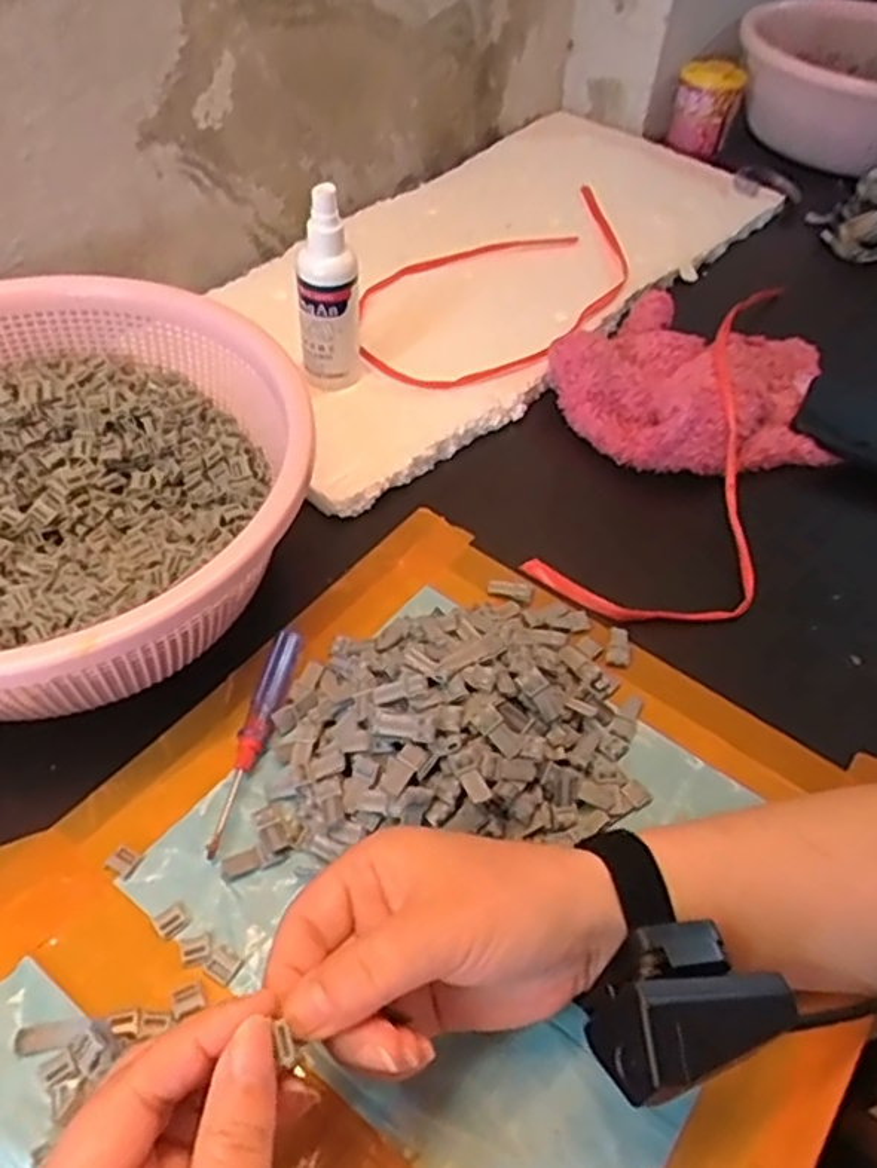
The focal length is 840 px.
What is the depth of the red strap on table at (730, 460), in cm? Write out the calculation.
Endpoints: (778, 287), (536, 583)
Actual span ≈ 23.5 cm
Span in the image = sqrt((778 - 536)^2 + (583 - 287)^2) = 382 px
Distance from the camera = focal length * actual span / span in the image = 840 * 23.5 / 382 = 51.7 cm
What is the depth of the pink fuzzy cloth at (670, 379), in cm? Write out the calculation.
Endpoints: (549, 373), (819, 373)
Actual span ≈ 18.1 cm
Span in the image = 819 - 549 = 270 px
Distance from the camera = focal length * actual span / span in the image = 840 * 18.1 / 270 = 56.3 cm
